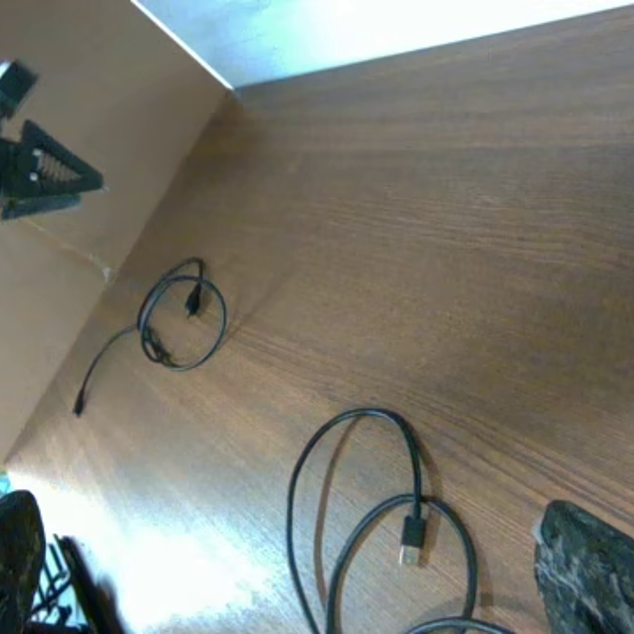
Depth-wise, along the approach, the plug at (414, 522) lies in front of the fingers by 23.0 centimetres.
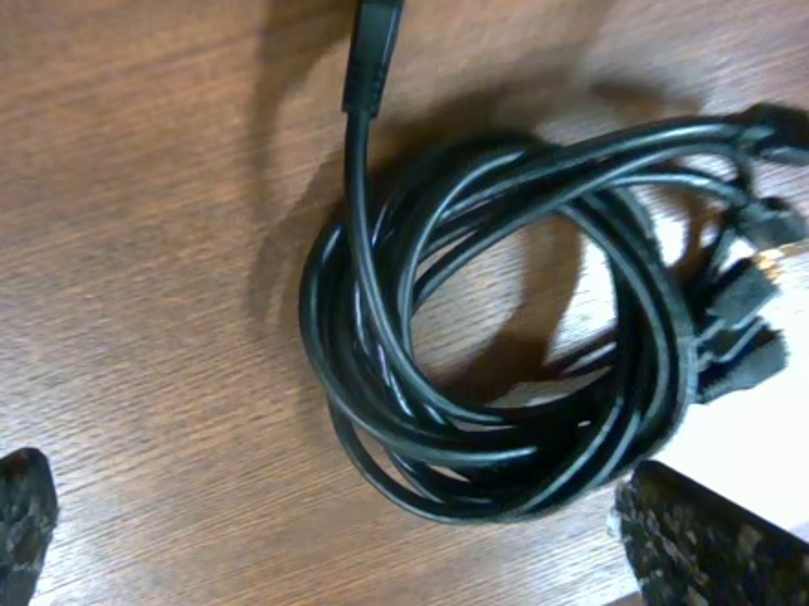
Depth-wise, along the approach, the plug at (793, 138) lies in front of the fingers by 9.0 centimetres.
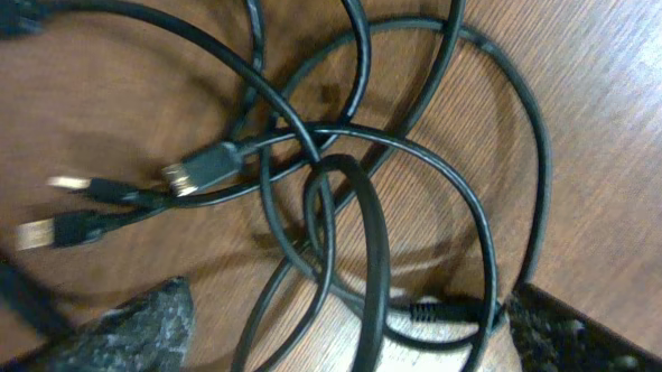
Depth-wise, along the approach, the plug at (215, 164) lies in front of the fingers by 5.9 centimetres.
